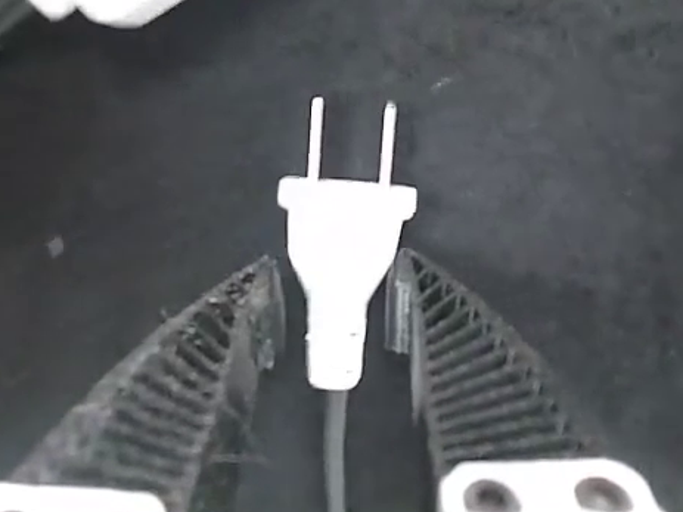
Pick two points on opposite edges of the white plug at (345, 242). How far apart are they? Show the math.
True size ≈ 1.9 cm
Endpoints: (288, 224), (393, 258)
Apparent size = sqrt((393 - 288)^2 + (258 - 224)^2) = 110 px
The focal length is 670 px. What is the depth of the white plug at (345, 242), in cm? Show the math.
Distance from the camera = focal length * true size / apparent size = 670 * 1.9 / 110 = 11.6 cm
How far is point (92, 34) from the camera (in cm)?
12.2
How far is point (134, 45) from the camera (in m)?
0.12
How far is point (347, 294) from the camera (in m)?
0.12
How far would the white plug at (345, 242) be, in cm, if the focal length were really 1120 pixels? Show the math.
Distance from the camera = focal length * true size / apparent size = 1120 * 1.9 / 110 = 19.3 cm
